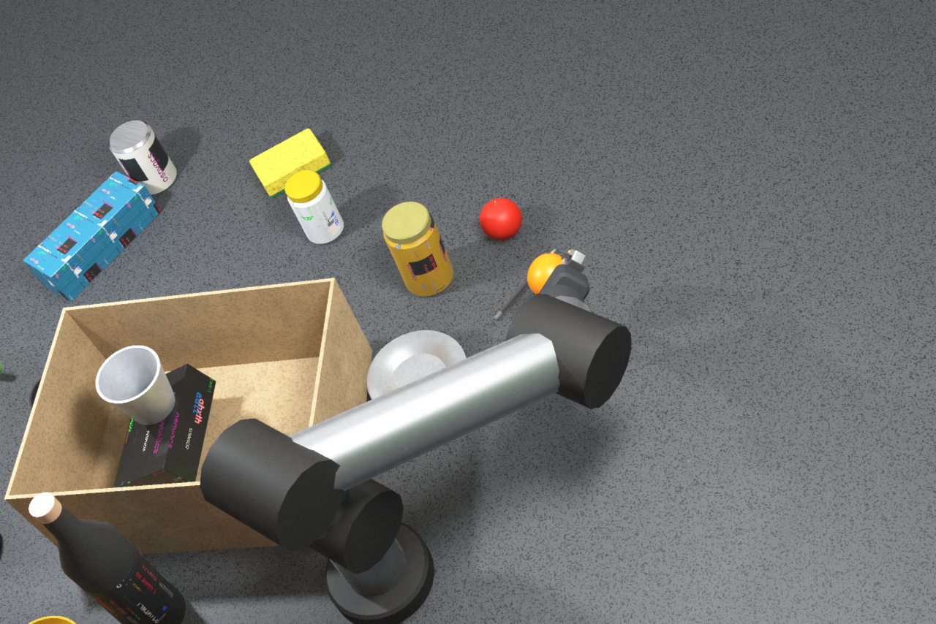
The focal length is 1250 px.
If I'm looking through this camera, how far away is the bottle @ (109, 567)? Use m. 1.45 metres
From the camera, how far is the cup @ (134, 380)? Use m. 1.70 metres
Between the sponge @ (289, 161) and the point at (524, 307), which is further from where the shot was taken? the sponge @ (289, 161)
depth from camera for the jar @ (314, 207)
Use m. 1.86 metres
